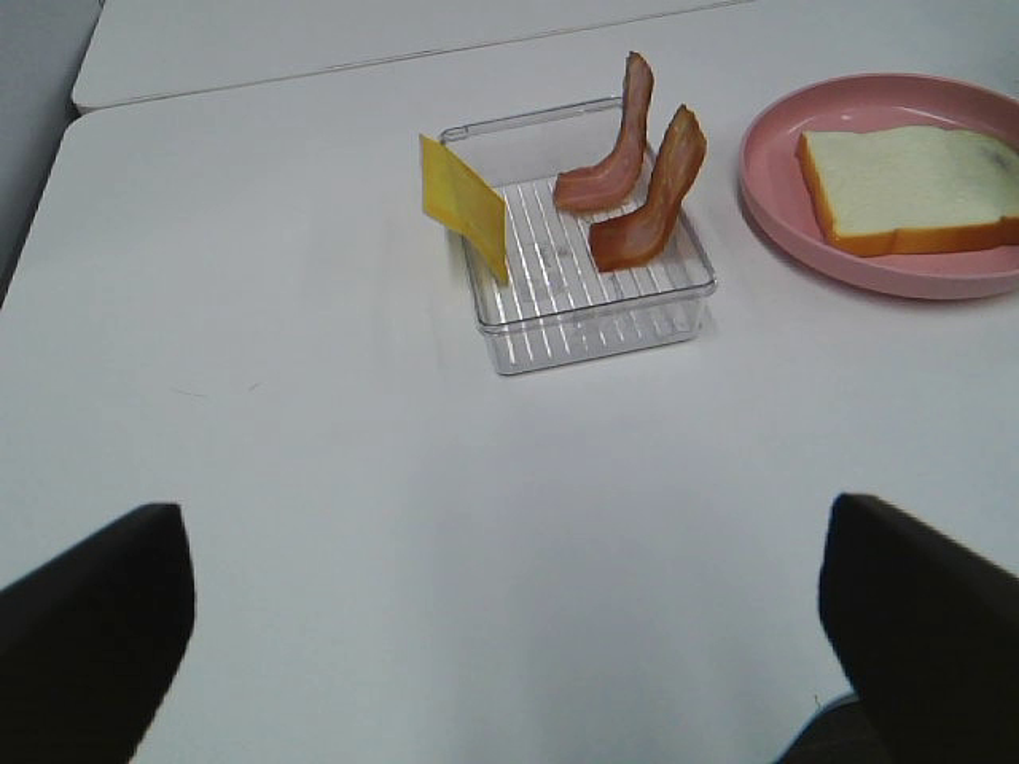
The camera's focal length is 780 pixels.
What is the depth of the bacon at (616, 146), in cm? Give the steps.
Real span ~ 9.5 cm
Endpoints: (578, 213), (654, 83)
Span in the image = sqrt((654 - 578)**2 + (213 - 83)**2) = 151 px
Distance from the camera = focal length * real span / span in the image = 780 * 9.5 / 151 = 49.1 cm
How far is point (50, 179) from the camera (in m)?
0.623
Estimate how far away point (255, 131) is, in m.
0.643
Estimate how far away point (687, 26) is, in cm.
69.0
